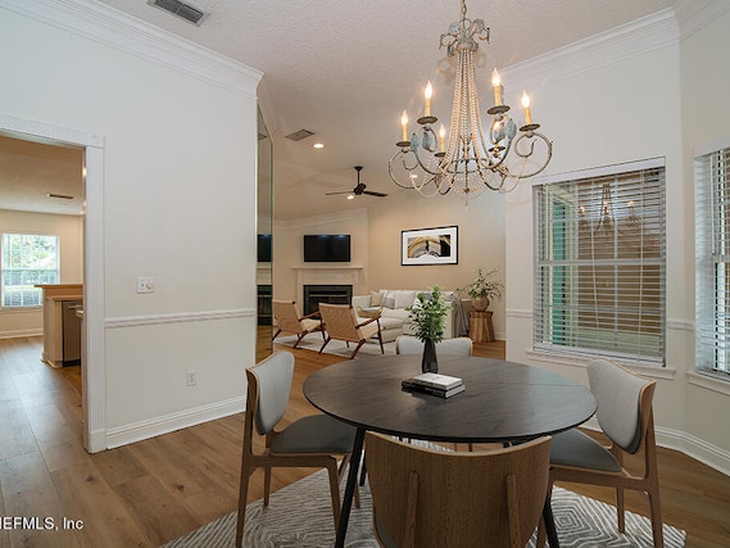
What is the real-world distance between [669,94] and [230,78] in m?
3.22

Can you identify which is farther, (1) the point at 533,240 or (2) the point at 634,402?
(1) the point at 533,240

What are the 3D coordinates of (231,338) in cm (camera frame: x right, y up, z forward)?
(-114, -54, 336)

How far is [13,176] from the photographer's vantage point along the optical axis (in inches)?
208

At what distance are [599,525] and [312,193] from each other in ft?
23.1

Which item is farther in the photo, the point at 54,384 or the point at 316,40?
the point at 54,384

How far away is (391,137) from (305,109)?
51.2 inches

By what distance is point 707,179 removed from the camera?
2.65 meters

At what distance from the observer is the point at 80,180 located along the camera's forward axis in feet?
18.6

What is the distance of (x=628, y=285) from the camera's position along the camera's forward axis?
3027 millimetres

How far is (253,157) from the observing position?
3.51 metres

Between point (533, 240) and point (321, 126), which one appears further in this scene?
point (321, 126)

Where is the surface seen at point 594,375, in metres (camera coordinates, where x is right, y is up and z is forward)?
(1.07, -0.47, 1.93)

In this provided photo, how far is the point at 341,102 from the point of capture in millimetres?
3926

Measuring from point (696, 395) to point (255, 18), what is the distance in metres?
3.79

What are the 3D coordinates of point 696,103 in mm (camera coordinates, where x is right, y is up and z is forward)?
(2097, 1086, 2658)

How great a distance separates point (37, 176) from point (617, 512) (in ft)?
23.0

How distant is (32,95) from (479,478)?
121 inches

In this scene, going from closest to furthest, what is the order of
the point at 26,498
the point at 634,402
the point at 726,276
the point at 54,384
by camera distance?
the point at 634,402 → the point at 26,498 → the point at 726,276 → the point at 54,384

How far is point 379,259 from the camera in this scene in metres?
9.46

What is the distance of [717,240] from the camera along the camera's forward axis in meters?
2.60

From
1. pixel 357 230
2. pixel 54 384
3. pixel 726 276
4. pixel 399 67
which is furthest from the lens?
pixel 357 230

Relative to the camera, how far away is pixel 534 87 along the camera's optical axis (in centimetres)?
335
